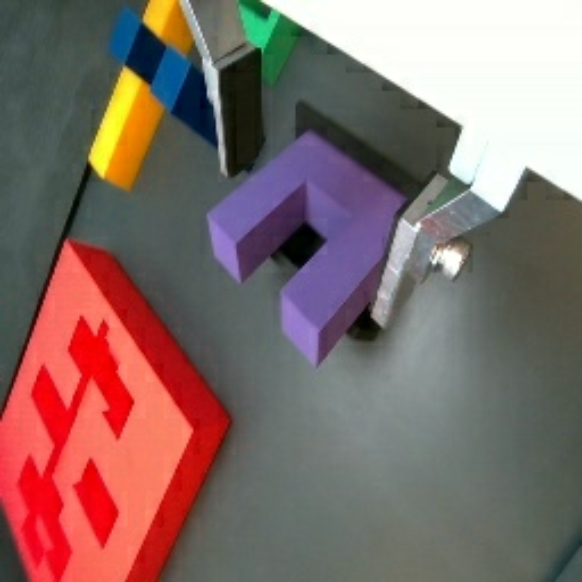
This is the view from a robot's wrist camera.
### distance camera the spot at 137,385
0.310 metres

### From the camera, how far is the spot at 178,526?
0.333 metres

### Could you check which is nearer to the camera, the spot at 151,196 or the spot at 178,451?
the spot at 178,451

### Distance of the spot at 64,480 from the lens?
0.359 metres

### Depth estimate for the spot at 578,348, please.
0.212 metres

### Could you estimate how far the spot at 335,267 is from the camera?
0.211 metres

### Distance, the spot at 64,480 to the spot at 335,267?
0.333 metres

